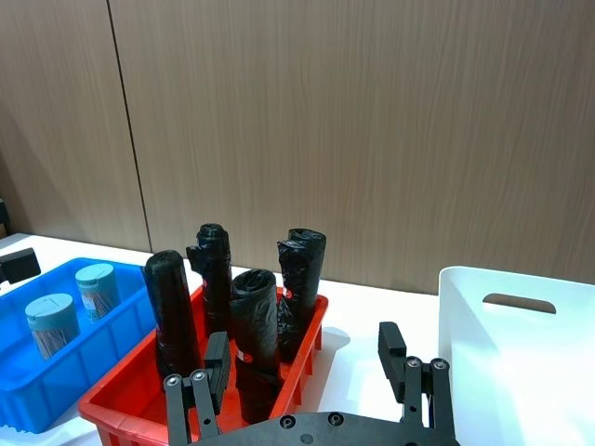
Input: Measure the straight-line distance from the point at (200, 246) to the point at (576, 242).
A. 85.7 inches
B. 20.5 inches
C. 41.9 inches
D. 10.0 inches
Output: B
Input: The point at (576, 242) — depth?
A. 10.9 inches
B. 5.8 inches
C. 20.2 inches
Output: C
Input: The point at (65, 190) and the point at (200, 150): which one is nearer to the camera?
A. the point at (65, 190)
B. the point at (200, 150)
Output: B
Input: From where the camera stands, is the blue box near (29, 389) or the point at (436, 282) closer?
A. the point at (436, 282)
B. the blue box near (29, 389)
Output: B
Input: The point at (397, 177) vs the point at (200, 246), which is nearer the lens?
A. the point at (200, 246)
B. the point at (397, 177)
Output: A
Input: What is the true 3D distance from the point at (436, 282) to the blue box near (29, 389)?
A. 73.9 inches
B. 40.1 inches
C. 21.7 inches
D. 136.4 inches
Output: C
